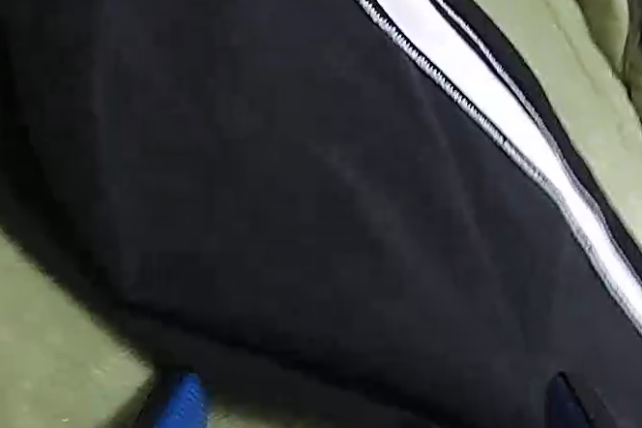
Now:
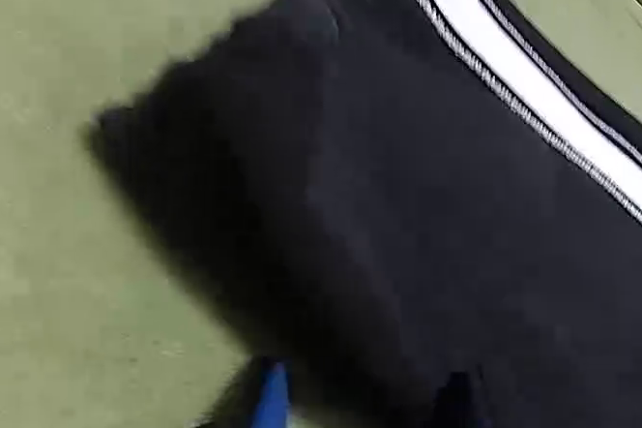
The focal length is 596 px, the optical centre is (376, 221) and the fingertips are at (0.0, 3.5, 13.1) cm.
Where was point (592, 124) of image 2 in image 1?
[438, 11]
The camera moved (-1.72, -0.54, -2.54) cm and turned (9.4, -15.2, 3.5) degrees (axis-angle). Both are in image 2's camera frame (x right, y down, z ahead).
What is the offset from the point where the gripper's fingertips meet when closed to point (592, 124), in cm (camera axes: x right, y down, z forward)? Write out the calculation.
In image 1: (438, 11)
Lens distortion: too large to triangulate
Depth ≈ 27.6 cm
Right of the camera ≈ 10.6 cm
Down from the camera ≈ -4.7 cm
From the fingertips = (right, down, depth) − fingertips = (10.6, -4.7, 27.6) − (0.0, 3.5, 13.1) = (10.6, -8.2, 14.5) cm
Is that point where the fingertips would close? no
